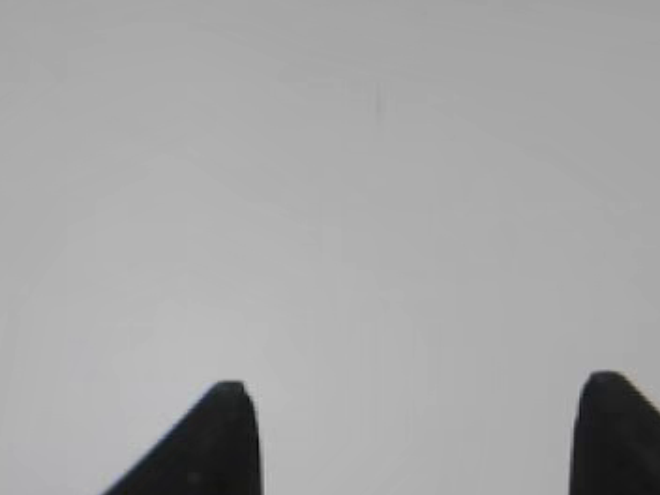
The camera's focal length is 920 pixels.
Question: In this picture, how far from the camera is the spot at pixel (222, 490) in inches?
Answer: 3.9 in

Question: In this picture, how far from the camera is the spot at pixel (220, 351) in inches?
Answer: 14.1 in

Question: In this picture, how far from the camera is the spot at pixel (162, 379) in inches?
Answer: 13.9 in

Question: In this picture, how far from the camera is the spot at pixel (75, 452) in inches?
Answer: 13.4 in

